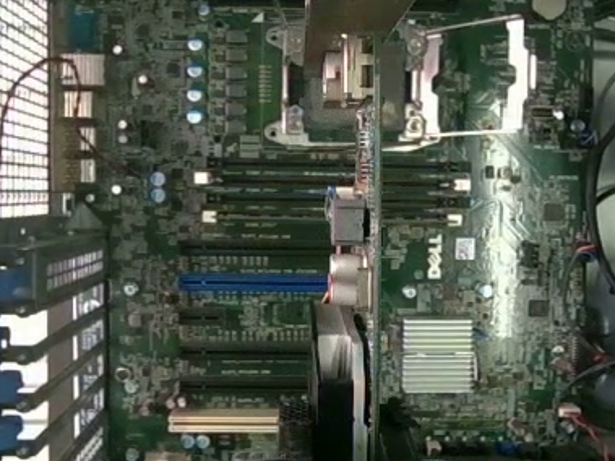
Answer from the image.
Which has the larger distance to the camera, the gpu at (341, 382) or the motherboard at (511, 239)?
The motherboard
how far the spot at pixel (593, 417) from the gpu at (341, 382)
31.0 cm
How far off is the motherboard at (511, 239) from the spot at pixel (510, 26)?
12.3 cm
